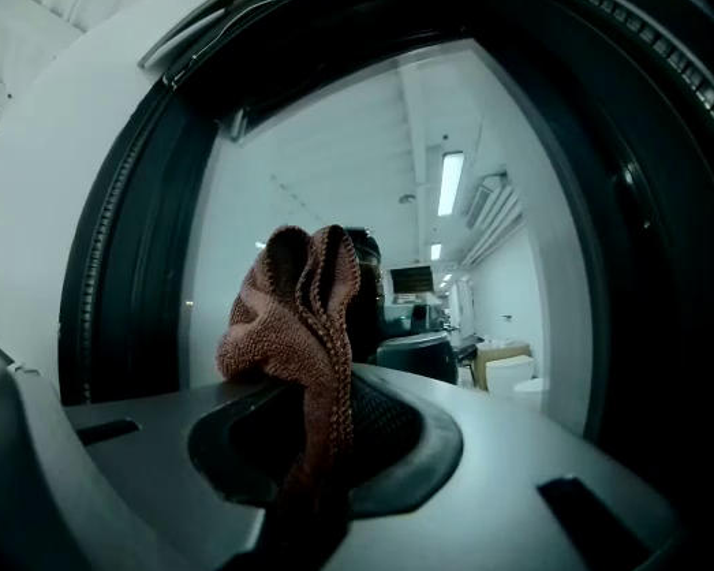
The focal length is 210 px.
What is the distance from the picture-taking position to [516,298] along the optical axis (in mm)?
3239

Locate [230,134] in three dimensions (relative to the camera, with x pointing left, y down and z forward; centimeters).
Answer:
(38.0, -45.8, 45.8)

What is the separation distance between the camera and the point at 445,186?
6.470ft

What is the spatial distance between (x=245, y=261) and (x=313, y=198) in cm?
244.0

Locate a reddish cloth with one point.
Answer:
(301,309)

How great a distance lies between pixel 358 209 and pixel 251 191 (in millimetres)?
2601

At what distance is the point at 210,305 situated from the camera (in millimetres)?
411

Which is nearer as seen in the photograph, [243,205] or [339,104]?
[243,205]

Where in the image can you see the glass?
(347, 140)

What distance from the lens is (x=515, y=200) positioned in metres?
2.20

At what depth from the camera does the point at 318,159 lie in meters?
1.93

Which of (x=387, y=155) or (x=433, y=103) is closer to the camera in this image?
(x=433, y=103)

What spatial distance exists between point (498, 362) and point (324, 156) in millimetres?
3459

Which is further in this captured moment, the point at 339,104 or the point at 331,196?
the point at 331,196

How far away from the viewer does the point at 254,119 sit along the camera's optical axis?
1.439 feet

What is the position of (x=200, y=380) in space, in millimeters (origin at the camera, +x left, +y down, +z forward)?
(336, 219, 361)

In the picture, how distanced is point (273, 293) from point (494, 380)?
130.67 inches

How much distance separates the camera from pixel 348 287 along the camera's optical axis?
0.10 m

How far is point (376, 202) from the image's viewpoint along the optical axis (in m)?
2.82
